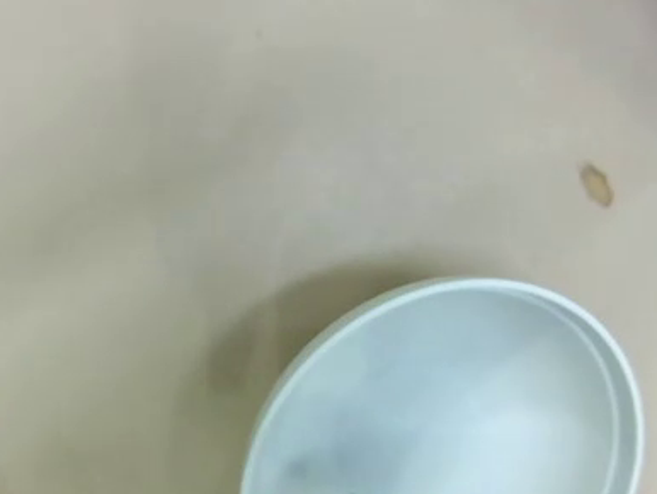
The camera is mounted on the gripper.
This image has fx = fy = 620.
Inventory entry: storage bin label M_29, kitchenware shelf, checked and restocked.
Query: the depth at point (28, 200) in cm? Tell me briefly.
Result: The photo places point (28, 200) at a depth of 15.7cm.
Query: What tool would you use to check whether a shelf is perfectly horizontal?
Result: A spirit level
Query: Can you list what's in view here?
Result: A pale round dish, a small brown spot, a beige surface
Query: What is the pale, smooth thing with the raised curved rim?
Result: A shallow dish, bowl or lid
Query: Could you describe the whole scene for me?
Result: A pale, bluish-white round item with a raised rim is partly in view at the bottom right, casting a soft shadow on a plain beige surface. A small brownish mark or fleck shows toward the right, and the picture is somewhat blurry.
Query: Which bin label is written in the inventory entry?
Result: The bin label is M_29.
